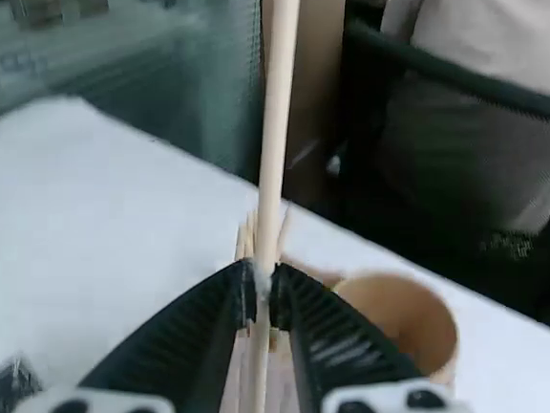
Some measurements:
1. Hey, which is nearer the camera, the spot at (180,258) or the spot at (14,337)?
the spot at (14,337)
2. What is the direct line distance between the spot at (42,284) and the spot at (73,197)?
13.5 cm
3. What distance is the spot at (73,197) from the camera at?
55.5 cm
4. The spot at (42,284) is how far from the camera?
45.8 cm
